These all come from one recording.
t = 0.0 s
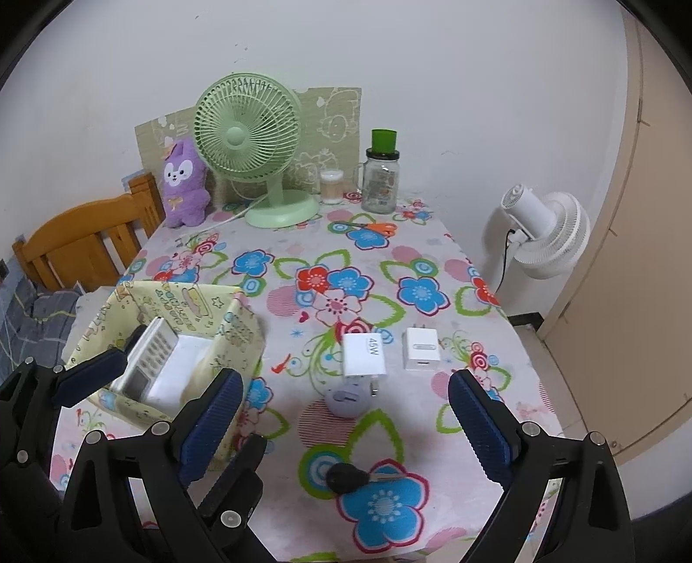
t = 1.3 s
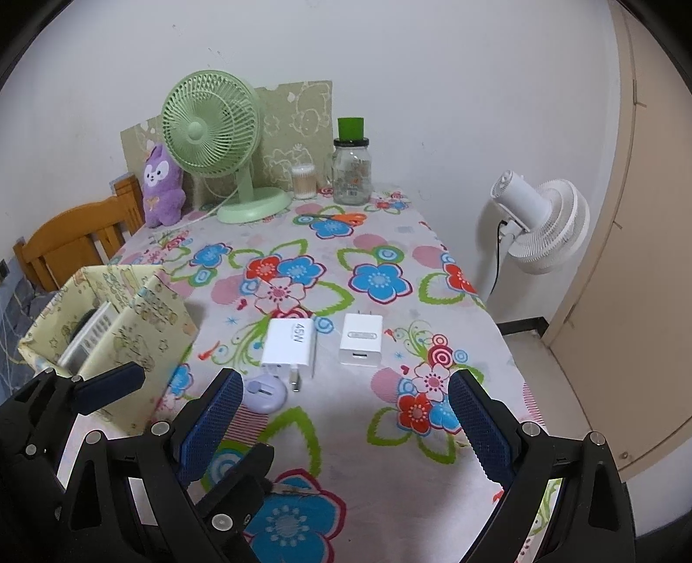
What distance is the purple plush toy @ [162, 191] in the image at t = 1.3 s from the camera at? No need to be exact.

0.51 m

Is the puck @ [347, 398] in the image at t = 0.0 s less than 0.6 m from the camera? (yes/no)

yes

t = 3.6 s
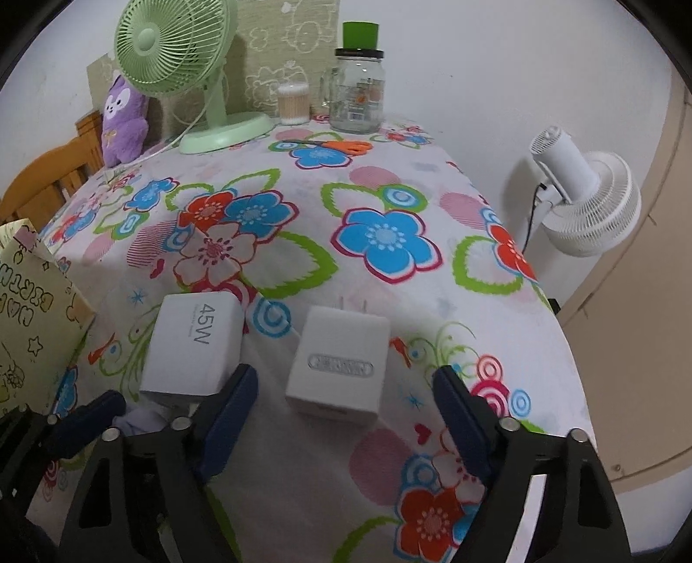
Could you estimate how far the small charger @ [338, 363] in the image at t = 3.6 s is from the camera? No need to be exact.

0.11 m

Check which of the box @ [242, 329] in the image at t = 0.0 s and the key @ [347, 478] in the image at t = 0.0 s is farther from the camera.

the box

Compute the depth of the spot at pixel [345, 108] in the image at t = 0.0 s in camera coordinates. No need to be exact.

0.55 m

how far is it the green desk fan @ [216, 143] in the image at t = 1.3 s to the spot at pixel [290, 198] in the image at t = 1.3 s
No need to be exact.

0.24 m

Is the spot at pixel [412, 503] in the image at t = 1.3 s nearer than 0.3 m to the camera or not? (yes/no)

yes

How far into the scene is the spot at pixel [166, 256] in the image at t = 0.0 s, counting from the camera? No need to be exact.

0.48 m

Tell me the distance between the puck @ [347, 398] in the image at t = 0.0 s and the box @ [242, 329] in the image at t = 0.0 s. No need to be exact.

0.13 m

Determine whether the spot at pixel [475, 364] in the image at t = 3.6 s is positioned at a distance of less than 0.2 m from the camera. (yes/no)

yes

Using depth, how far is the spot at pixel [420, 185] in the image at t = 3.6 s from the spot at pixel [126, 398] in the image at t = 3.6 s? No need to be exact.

0.30 m

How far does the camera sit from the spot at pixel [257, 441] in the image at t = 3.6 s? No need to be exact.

0.10 m

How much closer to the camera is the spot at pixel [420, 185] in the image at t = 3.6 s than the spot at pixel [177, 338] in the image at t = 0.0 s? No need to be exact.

0.05 m

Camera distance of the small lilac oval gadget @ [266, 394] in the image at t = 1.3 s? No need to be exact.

0.21 m

